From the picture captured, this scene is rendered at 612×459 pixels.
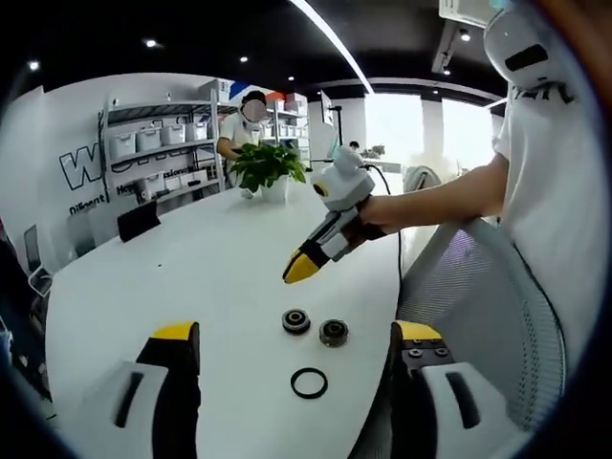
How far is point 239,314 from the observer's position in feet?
1.064

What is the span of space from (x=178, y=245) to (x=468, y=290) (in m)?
0.757

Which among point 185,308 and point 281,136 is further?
point 281,136

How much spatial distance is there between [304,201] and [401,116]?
5.511m

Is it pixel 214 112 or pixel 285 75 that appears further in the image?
pixel 285 75

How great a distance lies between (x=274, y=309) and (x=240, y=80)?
427.1cm

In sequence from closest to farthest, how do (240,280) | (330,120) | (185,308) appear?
(185,308) → (240,280) → (330,120)

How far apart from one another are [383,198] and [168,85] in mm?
3395

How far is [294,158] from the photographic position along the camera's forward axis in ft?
3.005

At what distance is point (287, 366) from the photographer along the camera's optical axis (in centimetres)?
22.9

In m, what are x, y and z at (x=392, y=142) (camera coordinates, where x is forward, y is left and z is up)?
(4.891, -2.560, 2.551)

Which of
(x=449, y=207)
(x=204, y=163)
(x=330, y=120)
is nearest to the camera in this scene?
(x=449, y=207)

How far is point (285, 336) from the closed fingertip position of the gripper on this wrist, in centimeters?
19.5

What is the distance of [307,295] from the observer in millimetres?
366

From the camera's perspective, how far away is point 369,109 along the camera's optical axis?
190.87 inches

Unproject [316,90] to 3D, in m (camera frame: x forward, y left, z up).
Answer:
(4.856, -0.413, 4.161)

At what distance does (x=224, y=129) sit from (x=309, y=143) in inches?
177.52

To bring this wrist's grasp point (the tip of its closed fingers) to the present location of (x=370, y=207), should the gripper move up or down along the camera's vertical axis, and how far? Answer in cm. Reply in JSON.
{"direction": "up", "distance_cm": 9.3}

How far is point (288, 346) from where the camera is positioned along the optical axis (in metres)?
0.261

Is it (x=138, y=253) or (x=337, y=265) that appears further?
(x=138, y=253)

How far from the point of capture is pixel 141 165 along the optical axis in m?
1.887

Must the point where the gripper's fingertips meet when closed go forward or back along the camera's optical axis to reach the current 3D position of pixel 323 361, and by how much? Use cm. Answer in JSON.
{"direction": "forward", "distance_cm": 11.8}

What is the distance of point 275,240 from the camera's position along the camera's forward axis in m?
0.587

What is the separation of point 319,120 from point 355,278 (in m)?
6.212

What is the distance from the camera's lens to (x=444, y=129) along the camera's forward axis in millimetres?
4052

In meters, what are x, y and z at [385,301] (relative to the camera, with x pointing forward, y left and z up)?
(0.327, -0.151, -0.125)

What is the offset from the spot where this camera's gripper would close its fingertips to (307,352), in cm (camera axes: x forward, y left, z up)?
(13.5, -0.4, -11.2)
